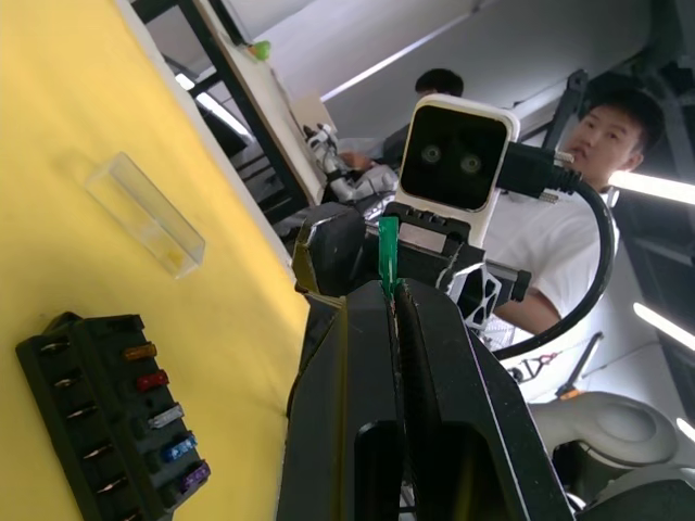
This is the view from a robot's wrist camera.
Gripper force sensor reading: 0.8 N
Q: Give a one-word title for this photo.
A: Robotics
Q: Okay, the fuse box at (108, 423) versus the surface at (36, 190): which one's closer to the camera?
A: the fuse box at (108, 423)
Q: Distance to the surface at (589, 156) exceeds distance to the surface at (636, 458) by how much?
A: roughly 26in
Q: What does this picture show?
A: A robot gripper holds a small green piece above a yellow tabletop with a clear plastic box and a black holder of colourful fuses, while people are visible in the background.
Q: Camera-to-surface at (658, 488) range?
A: roughly 10in
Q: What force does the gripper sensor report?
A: The gripper force sensor reports 0.8 N.
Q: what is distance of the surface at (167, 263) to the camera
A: roughly 13in
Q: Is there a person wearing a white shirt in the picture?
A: Yes, a person in a white shirt is on the right side.
